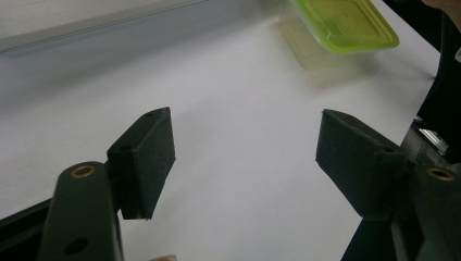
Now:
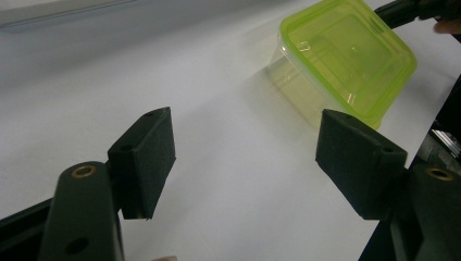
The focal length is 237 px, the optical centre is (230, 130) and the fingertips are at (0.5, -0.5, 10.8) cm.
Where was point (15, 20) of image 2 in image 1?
[16, 44]
